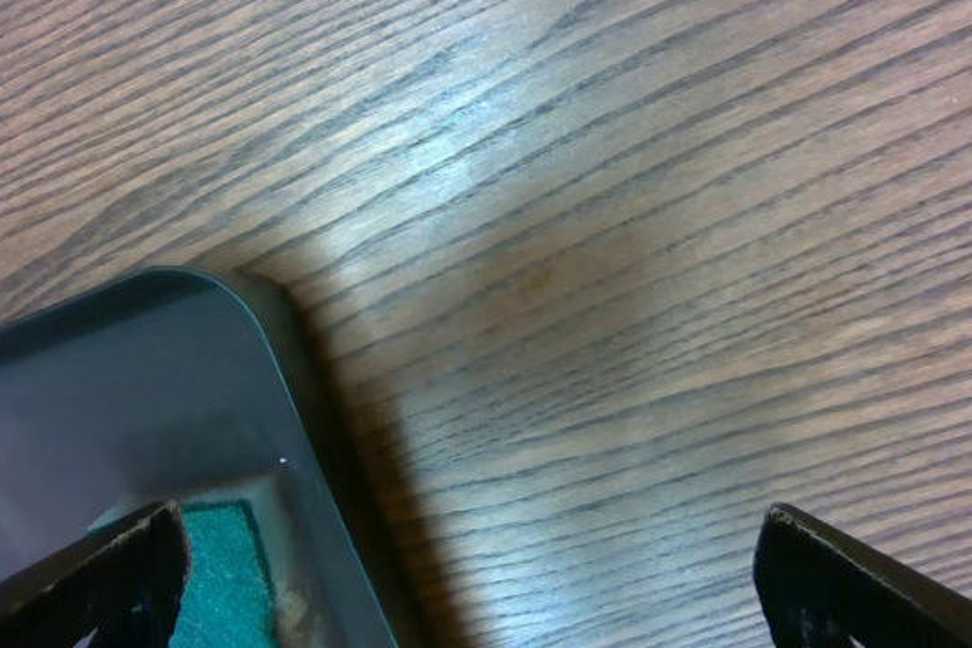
Query: Could you estimate how far the black tray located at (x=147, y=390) is from the camera in cm? Leave out the unit.
Result: 19.5
Query: The gripper must shift which way to line up with the black tray, left or right?
Result: left
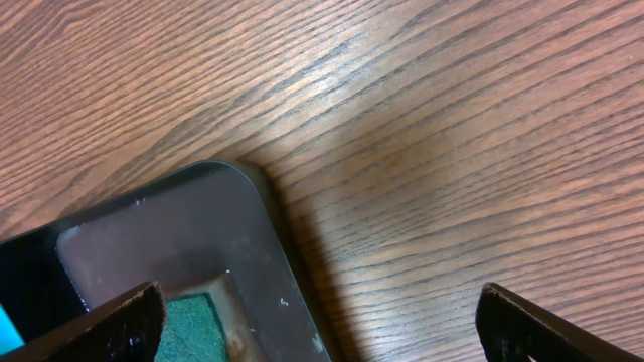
Query: Could you estimate how far the dark green sponge is from the camera in cm? Leave out the unit.
Result: 19.9
Query: The gripper must shift which way to line up with the dark green sponge, left or right?
Result: left
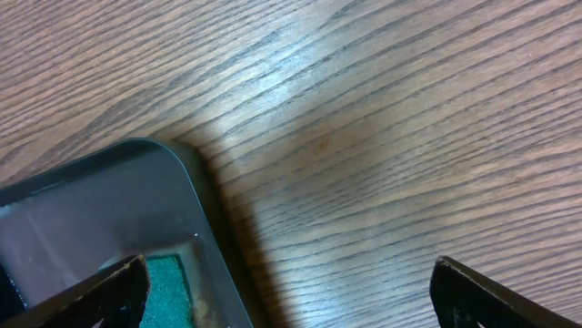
Query: Could you estimate how far the black tray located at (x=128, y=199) is from the camera in cm? Leave out the unit.
Result: 19.8
Query: The gripper must shift which way to line up with the black tray, left or right?
Result: left
